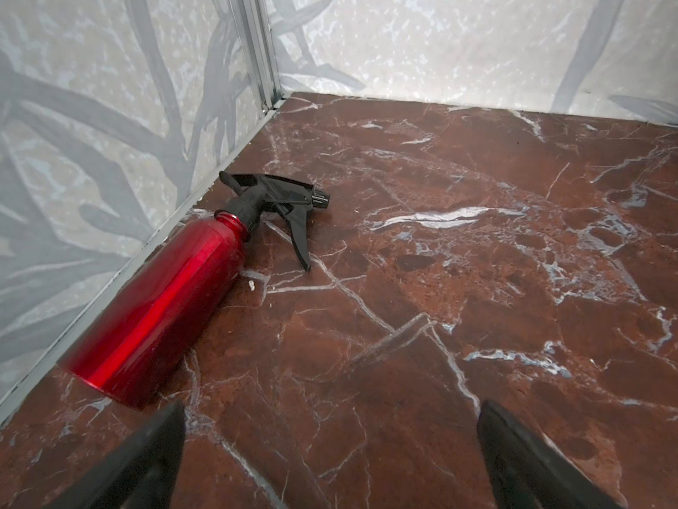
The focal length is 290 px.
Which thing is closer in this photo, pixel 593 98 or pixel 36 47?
pixel 36 47

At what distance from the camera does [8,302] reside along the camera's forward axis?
0.22m

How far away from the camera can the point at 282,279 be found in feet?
0.72

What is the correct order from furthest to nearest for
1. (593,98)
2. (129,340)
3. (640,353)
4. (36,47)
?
(593,98)
(36,47)
(640,353)
(129,340)

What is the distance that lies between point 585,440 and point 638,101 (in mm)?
374

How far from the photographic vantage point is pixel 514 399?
0.16m

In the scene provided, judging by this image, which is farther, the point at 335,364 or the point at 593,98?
the point at 593,98

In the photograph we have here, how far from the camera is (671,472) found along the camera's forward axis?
0.460 feet

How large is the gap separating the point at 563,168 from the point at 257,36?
1.268 ft

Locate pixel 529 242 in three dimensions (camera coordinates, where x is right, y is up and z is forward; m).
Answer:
(0.143, 0.009, 0.225)

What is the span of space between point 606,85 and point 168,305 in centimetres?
47.7

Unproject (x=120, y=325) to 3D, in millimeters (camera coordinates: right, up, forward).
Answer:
(-116, -35, 152)

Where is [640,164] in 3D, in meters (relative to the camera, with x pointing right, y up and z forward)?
(0.269, 0.075, 0.271)

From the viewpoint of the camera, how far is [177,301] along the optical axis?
16.9cm

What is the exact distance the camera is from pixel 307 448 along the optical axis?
15.3 cm

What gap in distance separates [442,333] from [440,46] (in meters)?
0.33

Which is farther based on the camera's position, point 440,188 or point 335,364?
point 440,188

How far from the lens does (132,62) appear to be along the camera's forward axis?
269 mm

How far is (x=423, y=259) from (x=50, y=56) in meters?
0.31

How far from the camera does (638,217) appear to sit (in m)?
0.23

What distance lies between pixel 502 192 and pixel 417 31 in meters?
0.23

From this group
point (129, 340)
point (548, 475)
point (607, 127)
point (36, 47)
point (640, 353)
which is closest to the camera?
point (548, 475)

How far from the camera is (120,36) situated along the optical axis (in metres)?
0.25
